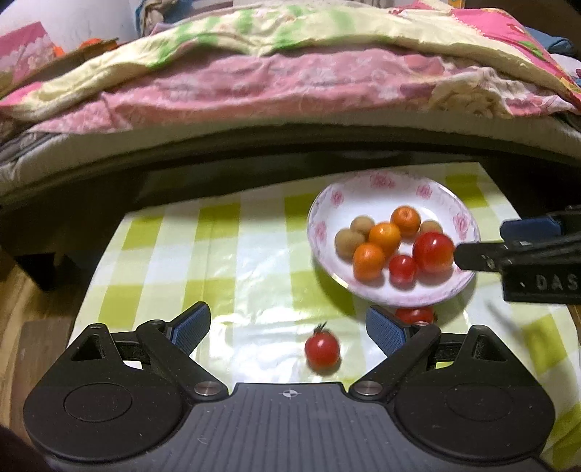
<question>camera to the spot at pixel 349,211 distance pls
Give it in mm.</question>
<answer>Approximately 299mm.</answer>
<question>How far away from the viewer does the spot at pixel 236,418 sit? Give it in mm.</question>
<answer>That's 50mm.</answer>
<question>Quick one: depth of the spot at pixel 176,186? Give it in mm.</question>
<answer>The spot at pixel 176,186 sits about 368mm away.</answer>
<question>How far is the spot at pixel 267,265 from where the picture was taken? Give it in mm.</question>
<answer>Its depth is about 277mm.</answer>
